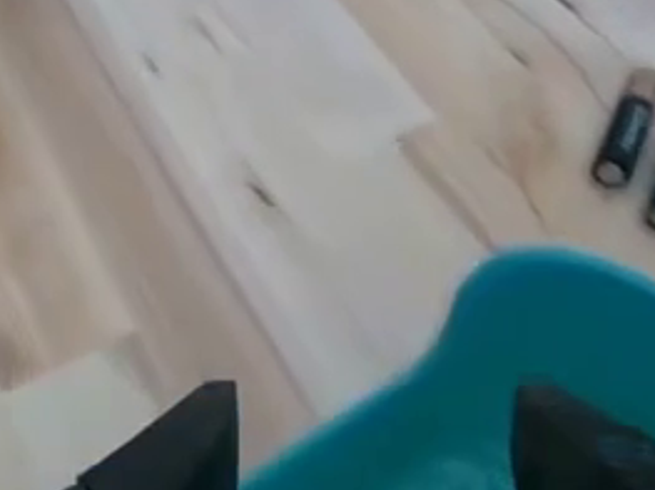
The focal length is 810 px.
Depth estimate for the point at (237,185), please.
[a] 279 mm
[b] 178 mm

[a] 279 mm

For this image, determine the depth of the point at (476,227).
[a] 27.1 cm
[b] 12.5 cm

[a] 27.1 cm

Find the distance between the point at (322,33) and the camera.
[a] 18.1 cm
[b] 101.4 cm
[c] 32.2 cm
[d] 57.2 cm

[c] 32.2 cm

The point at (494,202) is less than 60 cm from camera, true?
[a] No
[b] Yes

[b] Yes

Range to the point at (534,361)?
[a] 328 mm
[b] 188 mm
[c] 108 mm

[b] 188 mm

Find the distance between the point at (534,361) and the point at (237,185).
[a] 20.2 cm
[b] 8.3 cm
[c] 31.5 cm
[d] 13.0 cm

[d] 13.0 cm

